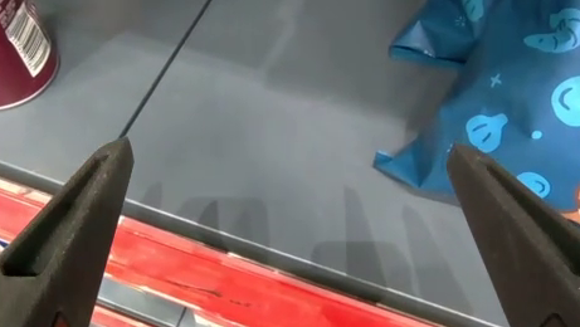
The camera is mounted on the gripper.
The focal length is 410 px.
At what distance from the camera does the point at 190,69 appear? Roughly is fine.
11 in

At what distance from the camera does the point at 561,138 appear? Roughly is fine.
8 in

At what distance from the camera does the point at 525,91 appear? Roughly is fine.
7 in

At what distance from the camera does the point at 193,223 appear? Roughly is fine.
9 in

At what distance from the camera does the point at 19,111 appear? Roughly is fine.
10 in

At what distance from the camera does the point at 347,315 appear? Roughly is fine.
8 in

